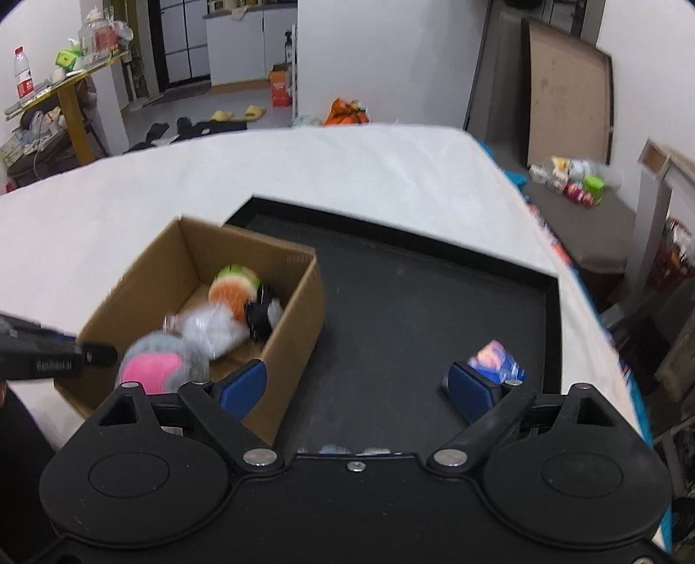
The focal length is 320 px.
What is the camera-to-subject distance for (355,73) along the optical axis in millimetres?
1331

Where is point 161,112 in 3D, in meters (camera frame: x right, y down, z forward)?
(-1.618, -1.452, 2.057)

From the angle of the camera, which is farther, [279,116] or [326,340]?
[279,116]

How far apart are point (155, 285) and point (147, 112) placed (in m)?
2.932

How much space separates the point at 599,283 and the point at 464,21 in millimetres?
1463

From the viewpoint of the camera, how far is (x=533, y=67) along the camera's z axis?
577 mm

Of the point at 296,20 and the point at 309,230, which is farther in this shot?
the point at 296,20

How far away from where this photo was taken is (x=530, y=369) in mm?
302

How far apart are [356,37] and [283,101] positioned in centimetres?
87.7

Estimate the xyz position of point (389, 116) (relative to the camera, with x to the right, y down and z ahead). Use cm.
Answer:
(17.9, -88.2, 151.6)

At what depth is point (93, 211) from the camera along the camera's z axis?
1.527ft

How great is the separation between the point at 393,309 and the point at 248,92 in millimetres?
2582

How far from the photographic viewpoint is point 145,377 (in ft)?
0.623

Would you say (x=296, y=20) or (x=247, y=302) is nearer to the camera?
(x=247, y=302)

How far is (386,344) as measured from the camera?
321 millimetres

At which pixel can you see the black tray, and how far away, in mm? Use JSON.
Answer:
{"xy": [412, 312], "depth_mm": 345}

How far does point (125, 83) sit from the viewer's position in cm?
203.0

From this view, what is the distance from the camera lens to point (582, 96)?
2.056ft

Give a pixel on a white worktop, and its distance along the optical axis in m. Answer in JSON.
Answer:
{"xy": [173, 186], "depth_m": 0.504}
